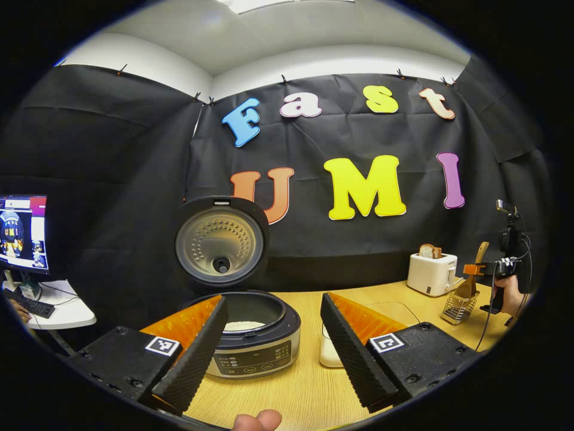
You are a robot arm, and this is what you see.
Query: please estimate depth for the cooker
Write 'unknown' for anything that's not in the picture.
Result: In this image, the depth of the cooker is roughly 22.1 cm.
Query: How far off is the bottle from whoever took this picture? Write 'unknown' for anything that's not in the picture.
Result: unknown
Query: Where in the image do you see the toaster, and how far from the camera (in centimetres)? Write 'unknown' for anything that's not in the picture.
Result: [431, 273], 49.0 cm
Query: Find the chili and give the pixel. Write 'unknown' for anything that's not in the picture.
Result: unknown
Query: Who is nearer to the camera, point [239, 82] or point [148, 147]?
Result: Of point [239, 82] and point [148, 147], the shallower in depth is point [148, 147].
